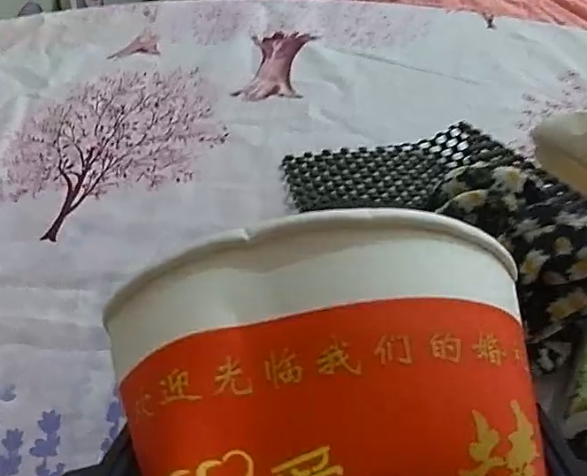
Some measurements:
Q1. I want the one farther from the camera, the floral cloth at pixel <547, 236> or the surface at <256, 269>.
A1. the floral cloth at pixel <547, 236>

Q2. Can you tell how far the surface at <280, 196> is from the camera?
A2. roughly 226 mm

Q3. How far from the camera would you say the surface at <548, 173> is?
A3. roughly 216 mm

